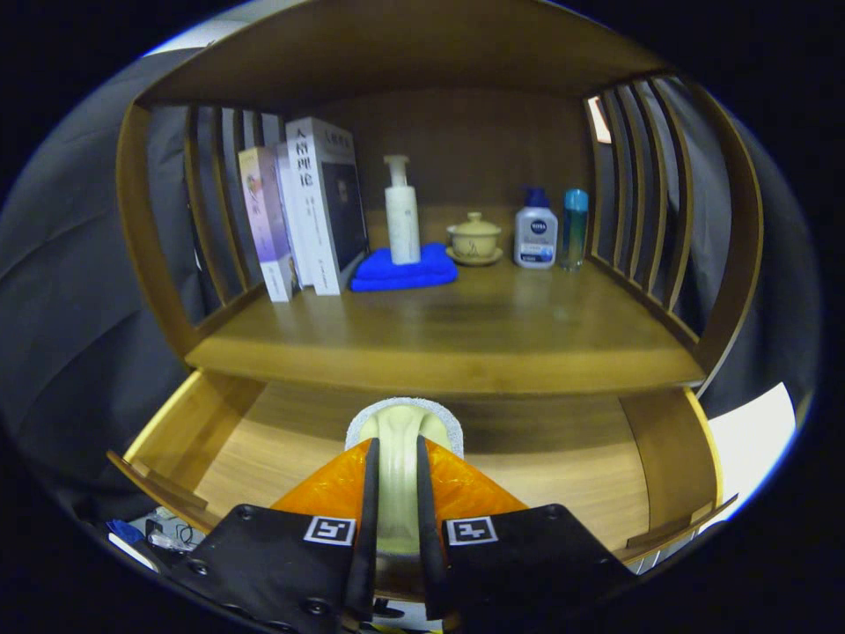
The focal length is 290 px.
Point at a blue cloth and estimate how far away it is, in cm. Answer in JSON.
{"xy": [379, 276], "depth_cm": 35.5}
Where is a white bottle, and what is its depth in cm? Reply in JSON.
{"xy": [535, 221], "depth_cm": 34.2}
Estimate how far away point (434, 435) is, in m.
0.147
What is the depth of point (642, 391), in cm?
16.5
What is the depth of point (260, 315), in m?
0.332
